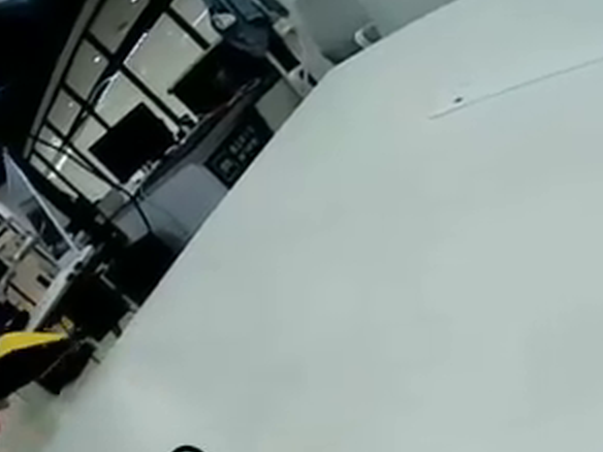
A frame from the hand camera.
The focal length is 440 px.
* **farther target (the point at (147,1), the point at (457,58)):** The point at (147,1).
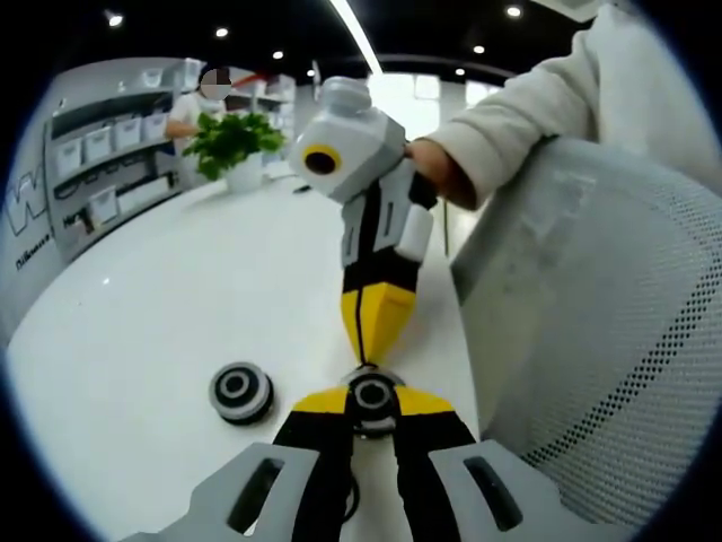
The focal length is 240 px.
* **farther target (the point at (371,75), the point at (261,244)):** The point at (371,75).
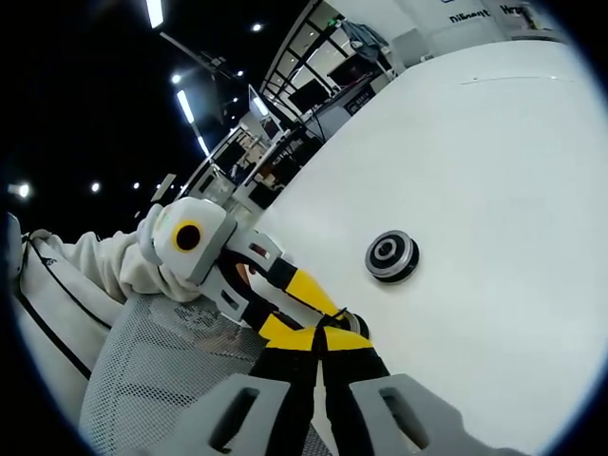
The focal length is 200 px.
* **farther target (the point at (312,193), the point at (472,317)):** The point at (312,193).
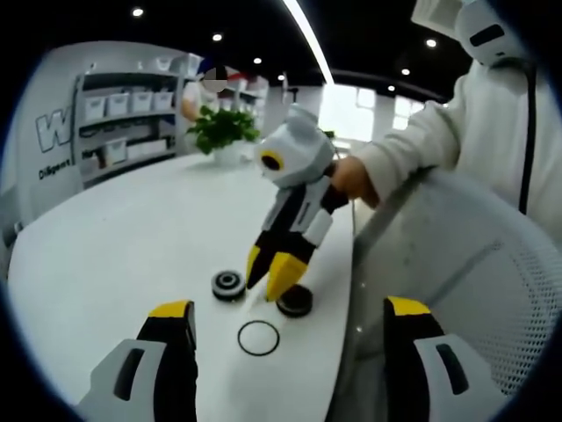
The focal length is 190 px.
* **farther target (the point at (313,174), the point at (356,121)):** The point at (356,121).
